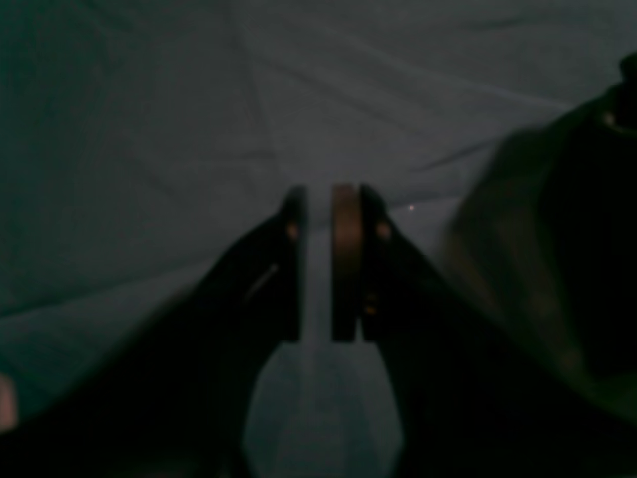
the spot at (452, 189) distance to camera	5.8 inches.
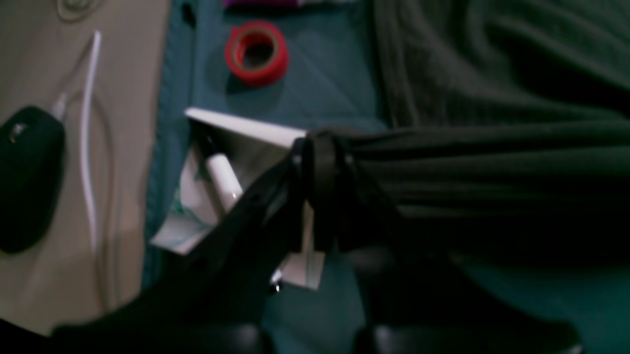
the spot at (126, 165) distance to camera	8.7 inches.
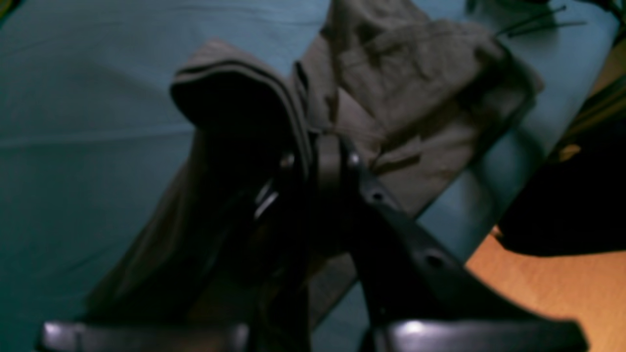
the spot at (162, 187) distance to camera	9.0 inches.
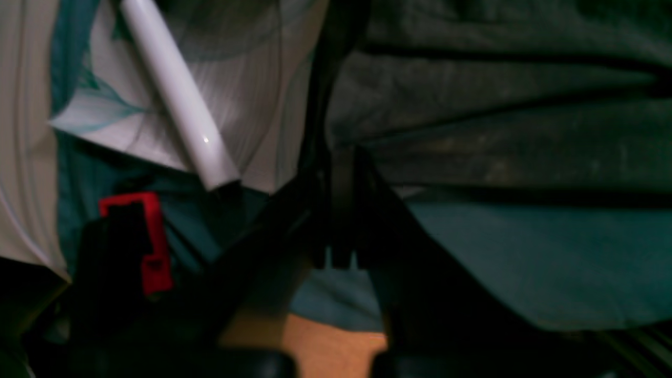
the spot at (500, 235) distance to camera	5.4 inches.
